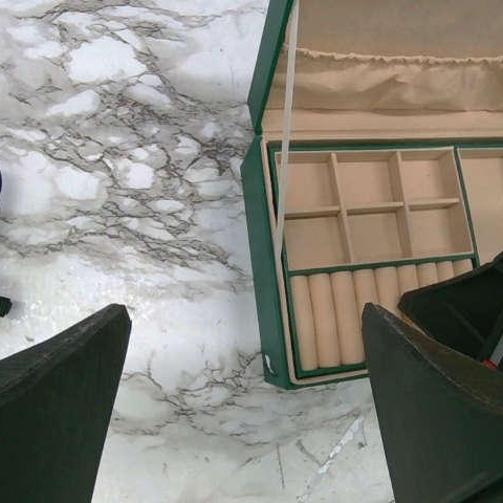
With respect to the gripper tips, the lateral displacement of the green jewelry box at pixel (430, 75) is 11.9 cm to the right.
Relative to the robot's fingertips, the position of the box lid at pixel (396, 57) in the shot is higher.
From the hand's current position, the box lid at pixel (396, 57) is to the right.
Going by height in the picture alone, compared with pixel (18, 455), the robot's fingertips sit higher.
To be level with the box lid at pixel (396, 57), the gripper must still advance 20.1 cm.
